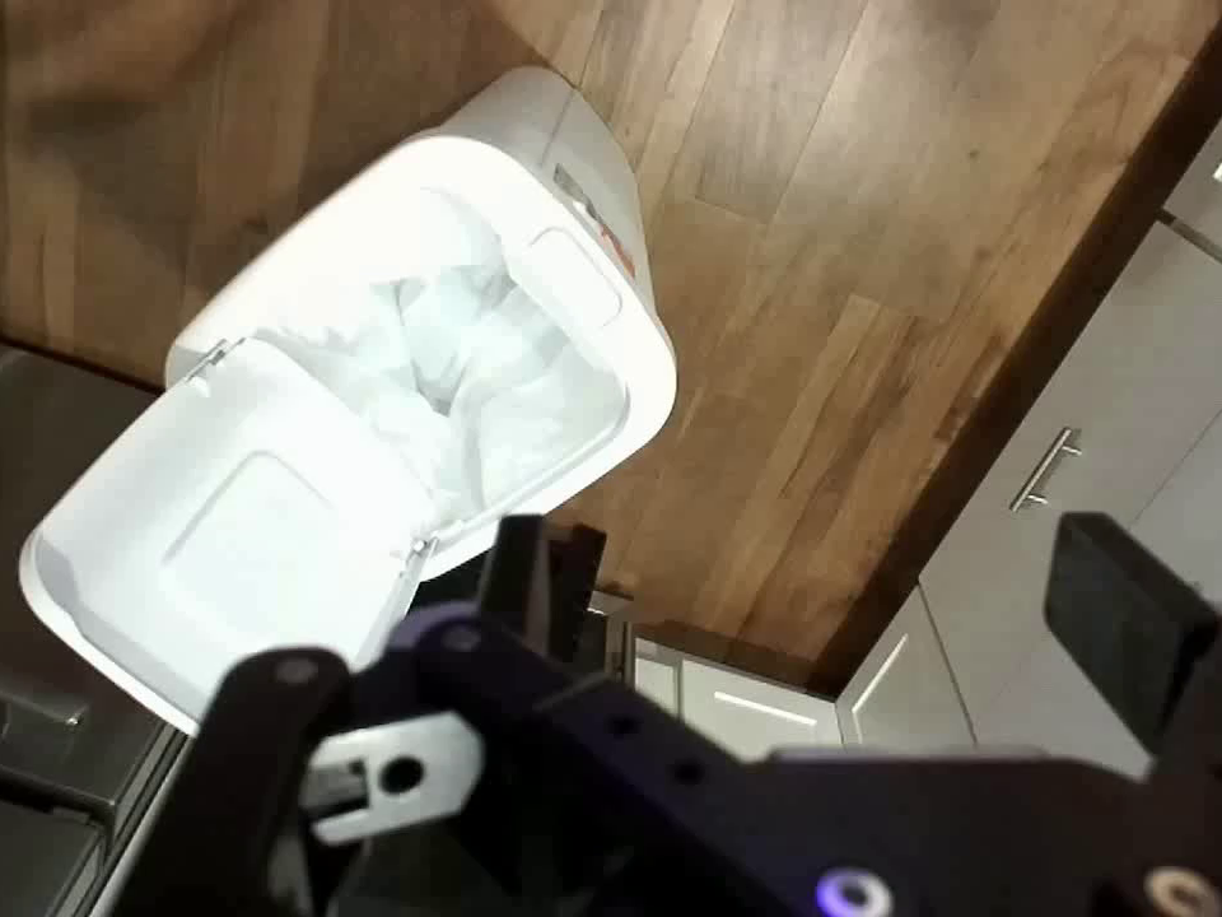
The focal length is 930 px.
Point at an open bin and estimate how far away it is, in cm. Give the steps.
Position in the image: (643, 371)
Endpoints: (244, 270), (467, 560)
Size in the image = sqrt((467 - 244)**2 + (560 - 270)**2) = 366 px
Real size ~ 32.5 cm
Distance = focal length * real size / size in the image = 930 * 32.5 / 366 = 82.6 cm
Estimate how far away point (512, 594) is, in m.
0.129
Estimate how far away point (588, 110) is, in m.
1.167
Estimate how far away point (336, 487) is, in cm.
84.1
